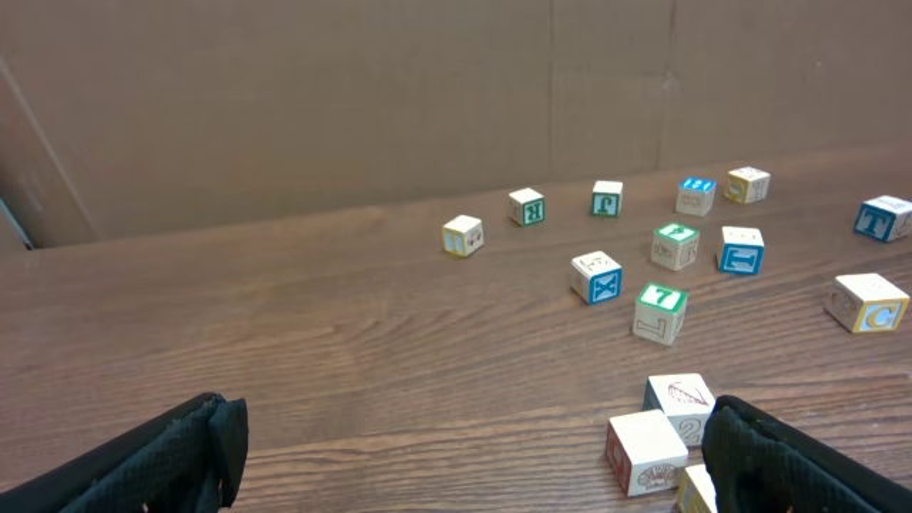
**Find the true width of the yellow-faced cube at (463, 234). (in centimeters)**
3.9 cm

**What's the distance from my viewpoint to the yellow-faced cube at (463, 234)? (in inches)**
18.2 in

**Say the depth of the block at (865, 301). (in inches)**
12.4 in

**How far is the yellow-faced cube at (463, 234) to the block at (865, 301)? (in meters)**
0.316 m

